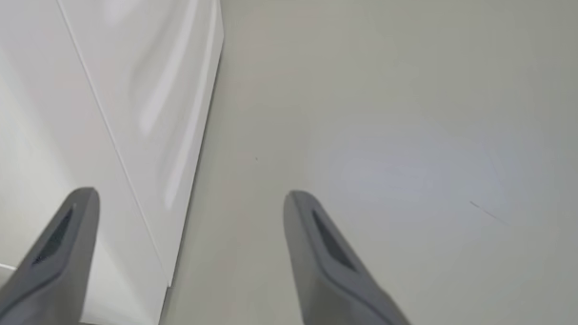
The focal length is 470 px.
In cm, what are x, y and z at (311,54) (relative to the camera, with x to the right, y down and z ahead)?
(2.9, -13.8, 62.3)

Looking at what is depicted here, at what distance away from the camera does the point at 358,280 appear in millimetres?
87

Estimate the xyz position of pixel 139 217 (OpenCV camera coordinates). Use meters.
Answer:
(-0.100, 0.039, 0.314)

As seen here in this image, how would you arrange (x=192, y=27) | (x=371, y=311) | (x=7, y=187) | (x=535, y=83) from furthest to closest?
1. (x=535, y=83)
2. (x=192, y=27)
3. (x=7, y=187)
4. (x=371, y=311)

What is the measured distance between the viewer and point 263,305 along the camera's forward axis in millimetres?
411

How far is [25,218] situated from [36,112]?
0.291 ft

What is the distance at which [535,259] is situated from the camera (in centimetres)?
44.2

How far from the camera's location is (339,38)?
644 mm

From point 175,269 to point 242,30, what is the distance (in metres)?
0.37

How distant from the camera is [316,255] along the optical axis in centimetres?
9.1

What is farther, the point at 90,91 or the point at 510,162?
the point at 510,162

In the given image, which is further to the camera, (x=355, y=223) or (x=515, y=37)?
(x=515, y=37)

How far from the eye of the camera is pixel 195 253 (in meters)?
0.44

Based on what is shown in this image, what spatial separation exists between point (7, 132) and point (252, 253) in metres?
0.29

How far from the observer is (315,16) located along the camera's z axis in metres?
0.68

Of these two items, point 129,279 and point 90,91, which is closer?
point 90,91

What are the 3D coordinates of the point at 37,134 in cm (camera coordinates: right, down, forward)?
(-10.7, -1.1, 18.7)

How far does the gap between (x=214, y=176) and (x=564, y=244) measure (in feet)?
1.01

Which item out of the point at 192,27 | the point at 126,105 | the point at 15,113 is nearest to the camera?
the point at 15,113

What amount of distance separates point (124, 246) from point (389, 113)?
35.6cm

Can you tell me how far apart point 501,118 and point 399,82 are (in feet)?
0.36

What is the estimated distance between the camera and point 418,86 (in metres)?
0.58

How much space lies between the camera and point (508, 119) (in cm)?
54.6
